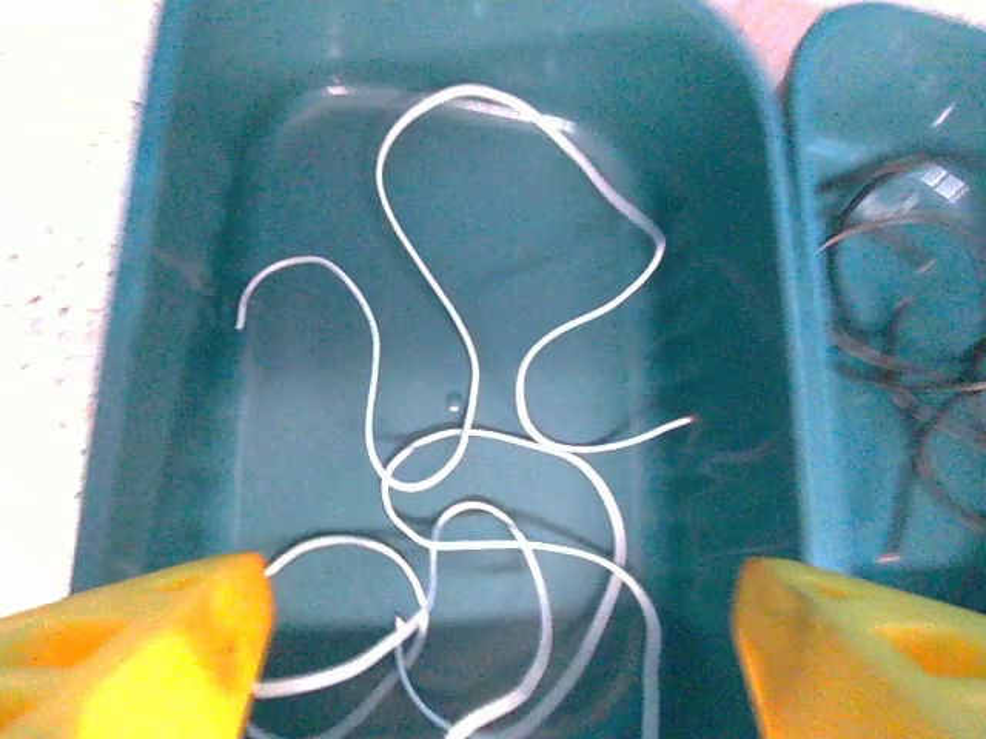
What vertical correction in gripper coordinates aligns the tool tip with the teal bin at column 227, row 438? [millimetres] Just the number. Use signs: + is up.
-23
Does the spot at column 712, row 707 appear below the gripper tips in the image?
yes
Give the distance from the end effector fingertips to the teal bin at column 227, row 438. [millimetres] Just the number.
111
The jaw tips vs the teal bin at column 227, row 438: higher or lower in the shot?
lower
